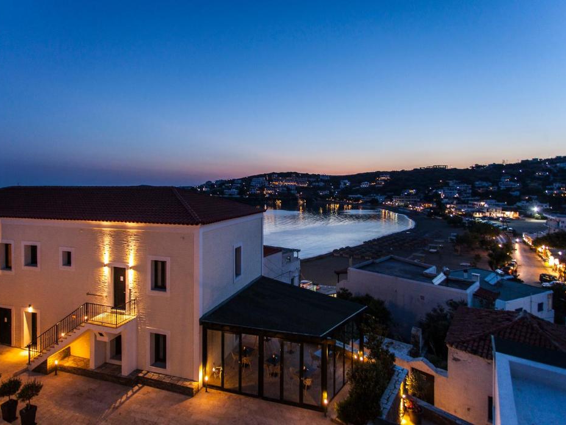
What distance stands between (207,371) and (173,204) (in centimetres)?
519

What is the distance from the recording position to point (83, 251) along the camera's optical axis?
1079 cm

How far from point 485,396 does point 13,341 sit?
16.4m

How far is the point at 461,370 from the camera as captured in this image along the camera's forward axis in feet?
36.0

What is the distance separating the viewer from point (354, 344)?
12522 millimetres

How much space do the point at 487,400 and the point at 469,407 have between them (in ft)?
1.98

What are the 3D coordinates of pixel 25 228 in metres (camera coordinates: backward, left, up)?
(-11.57, 9.15, -0.58)

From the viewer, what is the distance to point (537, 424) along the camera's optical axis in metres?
5.57

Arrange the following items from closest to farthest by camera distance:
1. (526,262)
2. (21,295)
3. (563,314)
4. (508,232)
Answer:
(21,295) < (563,314) < (526,262) < (508,232)

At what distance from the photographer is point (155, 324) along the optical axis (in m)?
10.0

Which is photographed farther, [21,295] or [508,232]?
[508,232]

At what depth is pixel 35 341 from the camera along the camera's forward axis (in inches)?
457

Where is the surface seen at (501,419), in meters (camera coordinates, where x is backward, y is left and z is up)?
(-4.97, -3.26, -3.08)

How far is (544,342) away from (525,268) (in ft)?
124

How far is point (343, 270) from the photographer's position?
30.9 m

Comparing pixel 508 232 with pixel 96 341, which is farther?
pixel 508 232

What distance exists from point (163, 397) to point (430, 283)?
51.7 feet

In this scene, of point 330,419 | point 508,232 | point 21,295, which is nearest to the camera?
point 330,419

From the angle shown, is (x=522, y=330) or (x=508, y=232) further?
(x=508, y=232)

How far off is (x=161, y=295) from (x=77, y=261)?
3468mm

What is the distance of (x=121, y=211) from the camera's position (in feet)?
35.0

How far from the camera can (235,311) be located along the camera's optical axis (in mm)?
10247

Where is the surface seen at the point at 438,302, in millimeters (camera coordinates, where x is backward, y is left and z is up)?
(-18792, -8763, -5096)
